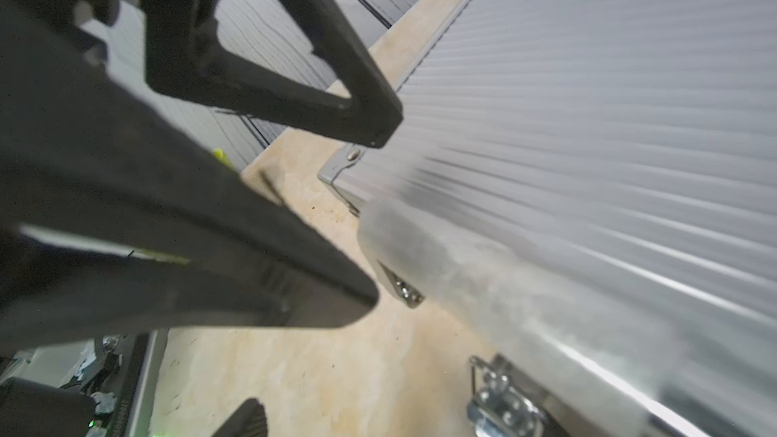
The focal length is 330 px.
[INFO] fingertip distance (the chrome latch at [503, 415]): 3.0 centimetres
